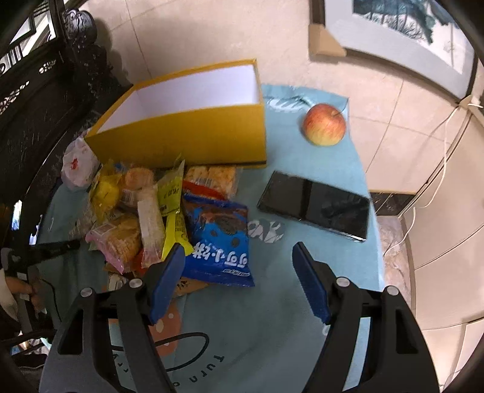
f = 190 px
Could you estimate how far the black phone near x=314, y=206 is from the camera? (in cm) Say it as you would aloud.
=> Twenty-four centimetres.
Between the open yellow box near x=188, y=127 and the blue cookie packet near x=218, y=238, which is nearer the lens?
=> The blue cookie packet.
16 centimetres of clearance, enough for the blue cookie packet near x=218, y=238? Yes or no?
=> Yes.
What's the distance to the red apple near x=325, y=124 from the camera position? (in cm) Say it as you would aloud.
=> Twenty-six centimetres.
